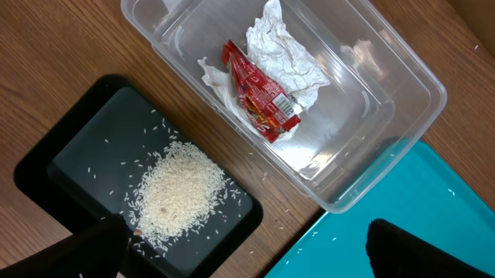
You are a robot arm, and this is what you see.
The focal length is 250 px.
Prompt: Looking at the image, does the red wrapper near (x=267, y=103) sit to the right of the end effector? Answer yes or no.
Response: Yes

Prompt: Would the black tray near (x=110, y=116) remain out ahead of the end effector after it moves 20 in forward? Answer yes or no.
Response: No

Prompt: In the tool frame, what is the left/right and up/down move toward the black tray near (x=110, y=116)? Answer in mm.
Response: Left by 186 mm, down by 48 mm

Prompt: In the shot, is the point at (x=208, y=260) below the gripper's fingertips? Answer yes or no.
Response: Yes

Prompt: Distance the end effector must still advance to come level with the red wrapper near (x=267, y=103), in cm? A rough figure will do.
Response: ~23 cm

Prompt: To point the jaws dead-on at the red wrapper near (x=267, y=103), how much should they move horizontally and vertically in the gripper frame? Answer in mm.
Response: Right by 24 mm, down by 26 mm

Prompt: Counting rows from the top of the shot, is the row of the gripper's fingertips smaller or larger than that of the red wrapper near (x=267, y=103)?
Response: Larger

